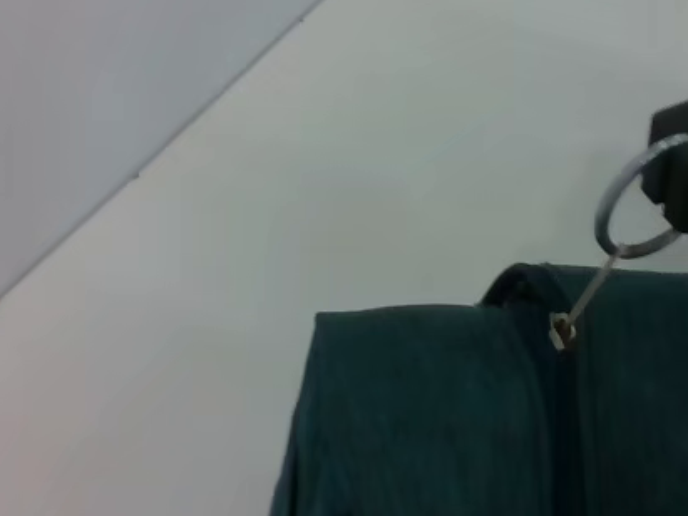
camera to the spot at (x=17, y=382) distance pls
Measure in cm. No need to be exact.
The spot at (x=17, y=382) sits 42 centimetres from the camera.

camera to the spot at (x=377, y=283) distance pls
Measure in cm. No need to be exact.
The spot at (x=377, y=283) sits 44 centimetres from the camera.

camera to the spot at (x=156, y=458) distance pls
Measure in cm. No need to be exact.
The spot at (x=156, y=458) sits 39 centimetres from the camera.

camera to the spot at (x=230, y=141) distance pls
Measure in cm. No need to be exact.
The spot at (x=230, y=141) sits 50 centimetres from the camera.

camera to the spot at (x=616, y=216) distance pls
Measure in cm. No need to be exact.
The spot at (x=616, y=216) sits 45 centimetres from the camera.

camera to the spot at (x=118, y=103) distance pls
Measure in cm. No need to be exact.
The spot at (x=118, y=103) sits 45 centimetres from the camera.

